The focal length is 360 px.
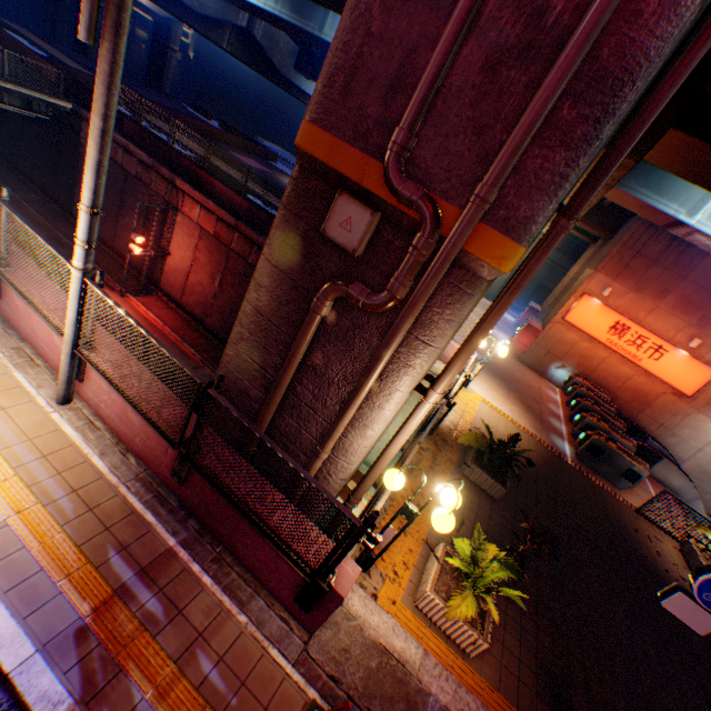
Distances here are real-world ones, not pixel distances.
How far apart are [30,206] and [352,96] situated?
2618 centimetres

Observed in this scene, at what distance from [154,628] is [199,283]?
17.2m

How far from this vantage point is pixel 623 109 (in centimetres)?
332

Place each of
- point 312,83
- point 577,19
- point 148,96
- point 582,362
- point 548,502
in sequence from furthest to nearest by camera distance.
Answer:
1. point 148,96
2. point 312,83
3. point 582,362
4. point 548,502
5. point 577,19

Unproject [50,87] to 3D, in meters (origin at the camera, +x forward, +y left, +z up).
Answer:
(19.83, 17.01, 14.96)

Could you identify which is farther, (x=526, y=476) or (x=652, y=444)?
(x=652, y=444)

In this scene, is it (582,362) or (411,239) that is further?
(582,362)

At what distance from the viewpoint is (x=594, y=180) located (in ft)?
12.3

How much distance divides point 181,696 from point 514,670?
15.2 ft

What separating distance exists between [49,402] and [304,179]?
5072mm

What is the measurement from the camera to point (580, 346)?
1873 centimetres

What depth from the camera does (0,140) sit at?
2355 centimetres

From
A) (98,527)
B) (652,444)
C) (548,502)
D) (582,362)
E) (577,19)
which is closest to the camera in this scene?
(577,19)

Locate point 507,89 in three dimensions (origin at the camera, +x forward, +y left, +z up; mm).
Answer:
(3500, -1493, 2620)

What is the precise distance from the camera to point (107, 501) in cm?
470

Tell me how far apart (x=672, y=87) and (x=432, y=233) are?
2.52m

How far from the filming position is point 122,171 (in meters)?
19.2

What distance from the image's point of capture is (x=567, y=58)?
3041mm

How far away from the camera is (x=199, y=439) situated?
4.31 metres

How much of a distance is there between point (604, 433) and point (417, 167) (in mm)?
14193

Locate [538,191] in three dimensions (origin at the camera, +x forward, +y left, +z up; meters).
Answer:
(3.63, -1.87, 1.67)

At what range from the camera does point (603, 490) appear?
38.7 ft

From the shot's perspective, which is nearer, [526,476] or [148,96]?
[526,476]
